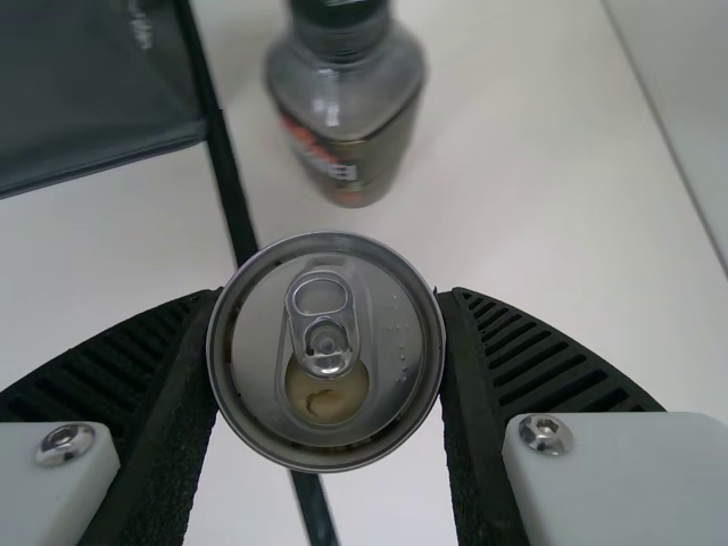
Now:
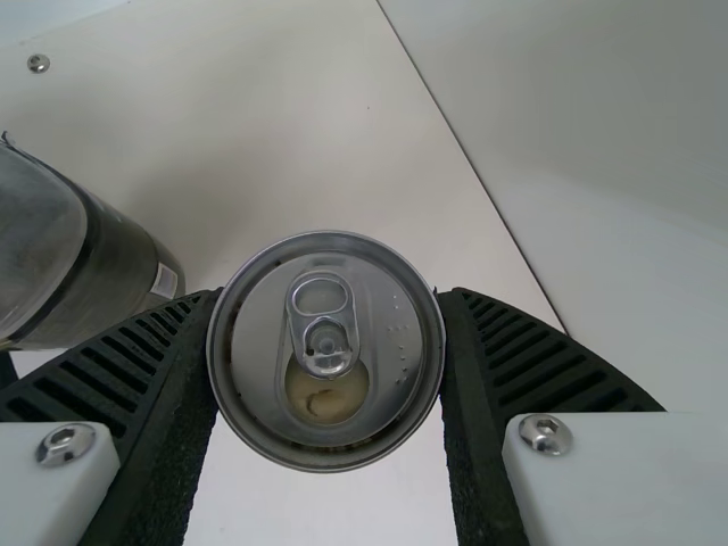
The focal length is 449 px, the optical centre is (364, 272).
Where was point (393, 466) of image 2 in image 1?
hidden
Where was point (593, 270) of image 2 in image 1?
out of view
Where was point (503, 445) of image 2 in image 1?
on the gripper
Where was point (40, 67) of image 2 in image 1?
out of view
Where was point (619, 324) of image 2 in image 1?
out of view
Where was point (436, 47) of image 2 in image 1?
out of view
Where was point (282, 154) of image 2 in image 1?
[485, 75]
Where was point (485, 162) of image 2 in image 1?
[667, 103]
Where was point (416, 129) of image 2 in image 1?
[604, 70]
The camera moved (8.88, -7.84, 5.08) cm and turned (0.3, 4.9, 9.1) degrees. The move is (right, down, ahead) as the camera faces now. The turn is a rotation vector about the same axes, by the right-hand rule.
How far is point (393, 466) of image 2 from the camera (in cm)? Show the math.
Same point in image 1: hidden, so can't triangulate
Depth ≈ 25.1 cm
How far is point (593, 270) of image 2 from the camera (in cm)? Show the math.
Same point in image 1: out of view, so can't triangulate
Depth ≈ 23.4 cm
